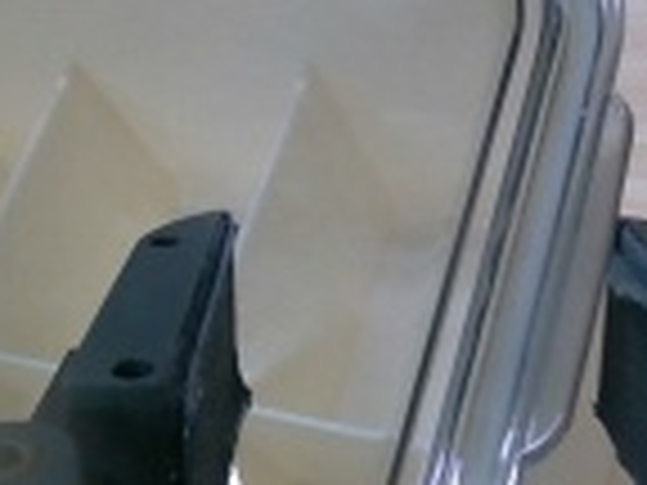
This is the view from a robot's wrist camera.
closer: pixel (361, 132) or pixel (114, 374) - pixel (114, 374)
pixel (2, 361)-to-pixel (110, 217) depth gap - 4.3 centimetres
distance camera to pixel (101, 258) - 21.2 centimetres
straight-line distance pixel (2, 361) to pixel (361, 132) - 7.7 centimetres
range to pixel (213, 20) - 17.0 centimetres
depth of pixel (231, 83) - 18.5 centimetres
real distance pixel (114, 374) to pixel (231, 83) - 11.8 centimetres
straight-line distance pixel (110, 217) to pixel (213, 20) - 6.1 centimetres
